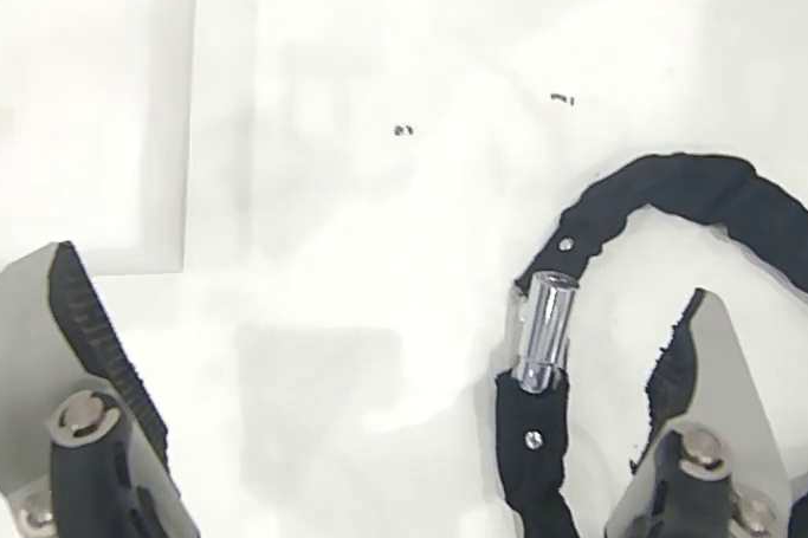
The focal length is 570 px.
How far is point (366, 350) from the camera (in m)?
0.261
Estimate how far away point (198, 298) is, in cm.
26.8
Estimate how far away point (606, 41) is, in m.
0.287
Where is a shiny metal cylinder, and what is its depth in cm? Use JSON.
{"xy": [551, 291], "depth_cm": 22.6}
